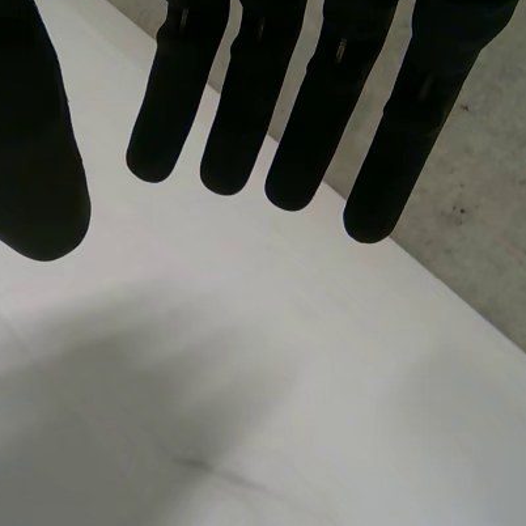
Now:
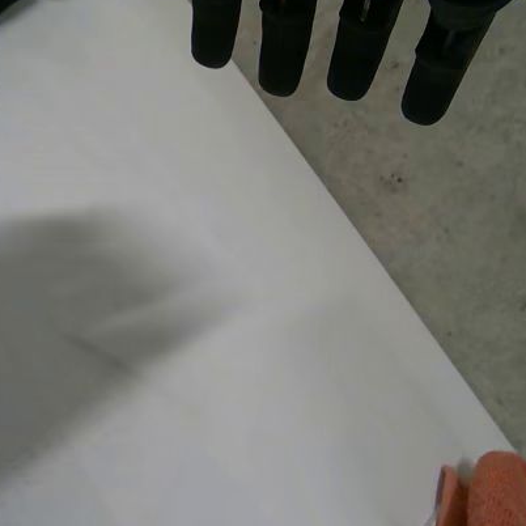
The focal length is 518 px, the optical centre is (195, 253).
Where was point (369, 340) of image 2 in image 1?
[480, 390]
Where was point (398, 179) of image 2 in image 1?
[461, 211]
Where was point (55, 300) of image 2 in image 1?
[158, 421]
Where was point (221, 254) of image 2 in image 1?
[307, 332]
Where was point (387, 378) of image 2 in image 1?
[513, 430]
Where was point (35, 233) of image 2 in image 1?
[124, 354]
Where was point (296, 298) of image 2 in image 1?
[393, 362]
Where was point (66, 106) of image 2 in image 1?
[126, 218]
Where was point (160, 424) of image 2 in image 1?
out of view
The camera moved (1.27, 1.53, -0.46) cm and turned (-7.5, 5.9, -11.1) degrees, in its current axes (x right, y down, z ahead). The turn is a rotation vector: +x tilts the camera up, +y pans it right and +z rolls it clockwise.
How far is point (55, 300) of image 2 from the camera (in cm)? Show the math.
Same point in image 1: (158, 421)
Lens distortion: small
Without the rotation = (158, 421) rotated by (7.5, -5.9, 11.1) degrees = (81, 336)
Disparity in y = 336 − 300 = 36 px
Pixels from centre = 336 − 253 = 83 px
Depth = (focal length × move down − pixels from centre × move ahead) / disparity = (518 × 1.53 − 83 × (-0.46)) / 36 = (792.54 − (-38.18)) / 36 = 830.72 / 36 = 23.1 cm
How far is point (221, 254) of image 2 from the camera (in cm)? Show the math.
Same point in image 1: (307, 332)
Lens distortion: small
Without the rotation = (307, 332) rotated by (7.5, -5.9, 11.1) degrees = (241, 278)
Disparity in y = 278 − 254 = 24 px
Pixels from centre = 278 − 253 = 25 px
Depth = (focal length × move down − pixels from centre × move ahead) / disparity = (518 × 1.53 − 25 × (-0.46)) / 24 = (792.54 − (-11.5)) / 24 = 804.04 / 24 = 33.5 cm
